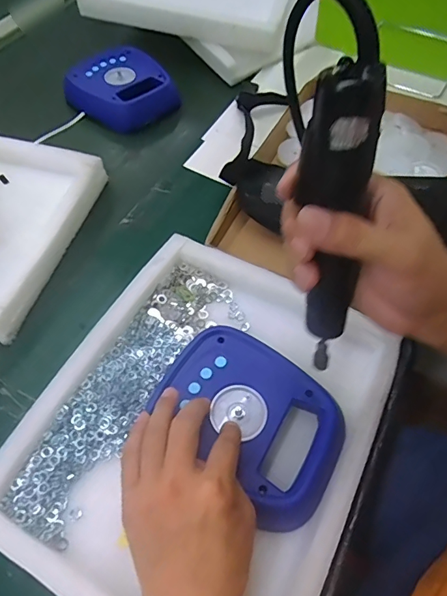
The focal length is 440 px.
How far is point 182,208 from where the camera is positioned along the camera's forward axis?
23.40 inches

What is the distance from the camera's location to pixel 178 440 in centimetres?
33.3

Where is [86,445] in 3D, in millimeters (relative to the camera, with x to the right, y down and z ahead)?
(-129, 139, 413)

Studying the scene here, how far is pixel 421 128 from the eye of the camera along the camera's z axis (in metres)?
0.70

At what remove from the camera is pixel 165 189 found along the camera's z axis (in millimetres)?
634

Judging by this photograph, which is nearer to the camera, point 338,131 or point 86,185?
point 338,131

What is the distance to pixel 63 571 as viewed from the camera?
0.35 m

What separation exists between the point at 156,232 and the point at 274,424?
0.29 metres

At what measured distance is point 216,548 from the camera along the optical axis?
11.43 inches

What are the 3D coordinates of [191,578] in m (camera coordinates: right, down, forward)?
(-0.021, 0.184, 0.288)

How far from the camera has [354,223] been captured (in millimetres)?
266

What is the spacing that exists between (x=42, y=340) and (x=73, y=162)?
26.7cm

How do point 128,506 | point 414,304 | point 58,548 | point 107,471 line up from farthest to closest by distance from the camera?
point 107,471
point 58,548
point 128,506
point 414,304

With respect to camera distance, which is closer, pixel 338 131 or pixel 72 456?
pixel 338 131

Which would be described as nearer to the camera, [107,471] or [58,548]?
[58,548]

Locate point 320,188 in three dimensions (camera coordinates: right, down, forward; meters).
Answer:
(0.061, -0.069, 0.277)

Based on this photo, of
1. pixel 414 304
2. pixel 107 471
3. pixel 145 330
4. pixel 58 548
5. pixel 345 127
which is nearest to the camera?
pixel 345 127

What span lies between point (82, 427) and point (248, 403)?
0.16m

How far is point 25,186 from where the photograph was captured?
630 millimetres

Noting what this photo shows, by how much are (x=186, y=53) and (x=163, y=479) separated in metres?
0.78

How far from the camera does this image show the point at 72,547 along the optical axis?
0.37 metres

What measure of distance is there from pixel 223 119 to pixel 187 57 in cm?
20.6

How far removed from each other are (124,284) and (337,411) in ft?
0.93
